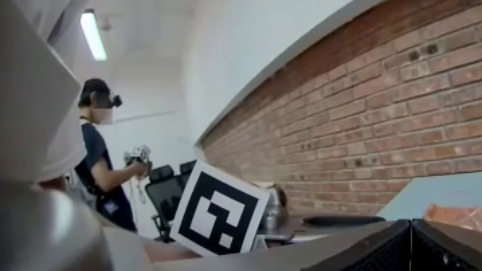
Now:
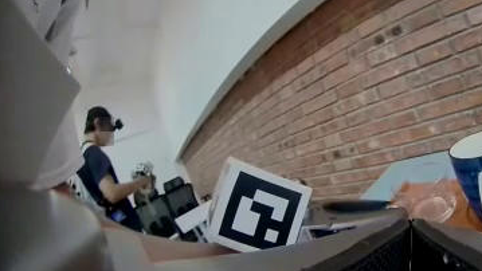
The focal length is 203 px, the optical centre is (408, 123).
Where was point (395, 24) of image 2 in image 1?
[431, 42]
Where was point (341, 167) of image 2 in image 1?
[361, 175]
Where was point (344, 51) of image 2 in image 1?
[377, 63]
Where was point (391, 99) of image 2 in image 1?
[420, 116]
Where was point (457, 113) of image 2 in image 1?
out of view
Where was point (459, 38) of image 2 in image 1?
out of view
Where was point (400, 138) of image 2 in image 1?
[425, 155]
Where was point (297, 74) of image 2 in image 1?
[328, 80]
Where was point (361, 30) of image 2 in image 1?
[397, 44]
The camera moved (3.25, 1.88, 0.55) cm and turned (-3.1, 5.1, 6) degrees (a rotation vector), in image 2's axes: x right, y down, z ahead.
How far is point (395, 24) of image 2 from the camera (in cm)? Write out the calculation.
Match in image 1: (431, 42)
Lens distortion: too large to triangulate
Depth by eye ≈ 62.7 cm
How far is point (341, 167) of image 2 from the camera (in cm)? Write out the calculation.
Match in image 1: (361, 175)
Lens distortion: small
With the camera's turn undone = (361, 175) rotated by (3.1, -5.1, -6) degrees = (348, 170)
Shift in x = 348 − 341 = 7 px, too small to triangulate
Depth by eye ≈ 87.4 cm
